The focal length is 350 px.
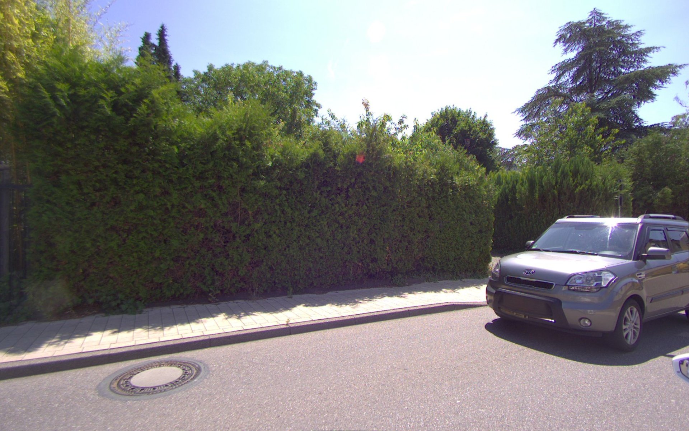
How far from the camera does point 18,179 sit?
539 centimetres

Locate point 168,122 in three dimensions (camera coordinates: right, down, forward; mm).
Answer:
(-2823, -1455, 5579)

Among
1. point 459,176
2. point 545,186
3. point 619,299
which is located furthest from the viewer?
point 545,186

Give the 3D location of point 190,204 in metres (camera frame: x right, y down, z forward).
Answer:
(-2.51, -0.21, 5.67)

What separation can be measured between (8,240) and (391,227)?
21.8ft

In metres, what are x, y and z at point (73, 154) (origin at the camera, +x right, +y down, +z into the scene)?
(-3.79, -0.85, 4.89)

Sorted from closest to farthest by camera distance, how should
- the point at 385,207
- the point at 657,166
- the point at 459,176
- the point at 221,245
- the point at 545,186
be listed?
the point at 221,245 → the point at 385,207 → the point at 459,176 → the point at 545,186 → the point at 657,166

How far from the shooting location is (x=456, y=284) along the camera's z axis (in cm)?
771

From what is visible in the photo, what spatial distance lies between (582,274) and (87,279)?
22.1 feet

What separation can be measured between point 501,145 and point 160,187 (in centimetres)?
2873

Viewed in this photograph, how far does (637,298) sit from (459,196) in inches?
183

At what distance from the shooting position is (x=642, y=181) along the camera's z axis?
1678cm

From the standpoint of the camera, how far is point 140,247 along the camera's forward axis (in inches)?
209

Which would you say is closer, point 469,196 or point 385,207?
point 385,207

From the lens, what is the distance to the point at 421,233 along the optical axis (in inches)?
322

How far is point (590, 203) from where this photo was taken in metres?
12.2

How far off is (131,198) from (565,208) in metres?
13.4

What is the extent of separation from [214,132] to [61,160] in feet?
6.81

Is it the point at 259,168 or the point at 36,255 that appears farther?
the point at 259,168

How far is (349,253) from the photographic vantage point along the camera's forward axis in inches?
281

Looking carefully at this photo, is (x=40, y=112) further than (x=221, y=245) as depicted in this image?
No

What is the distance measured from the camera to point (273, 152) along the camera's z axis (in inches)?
245

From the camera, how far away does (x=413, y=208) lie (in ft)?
26.1
